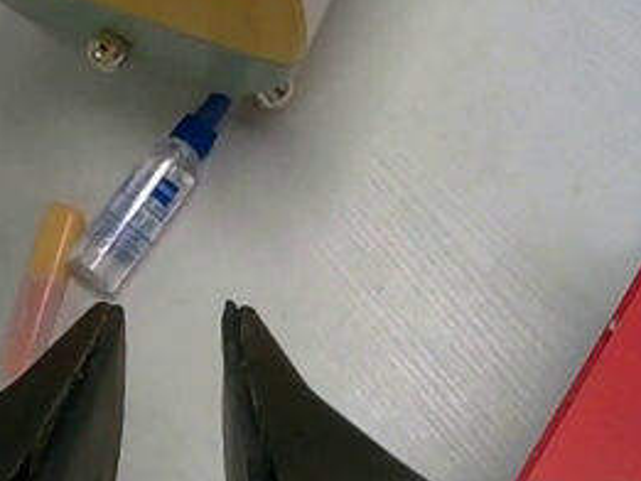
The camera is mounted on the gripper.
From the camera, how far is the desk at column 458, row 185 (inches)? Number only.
20.9
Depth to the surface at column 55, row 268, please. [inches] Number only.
20.4
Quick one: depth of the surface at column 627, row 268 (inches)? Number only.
20.0
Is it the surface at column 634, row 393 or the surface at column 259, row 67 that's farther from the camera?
surface at column 259, row 67
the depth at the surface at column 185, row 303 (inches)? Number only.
20.5
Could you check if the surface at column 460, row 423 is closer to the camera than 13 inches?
nope
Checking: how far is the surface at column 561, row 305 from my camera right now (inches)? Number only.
19.9
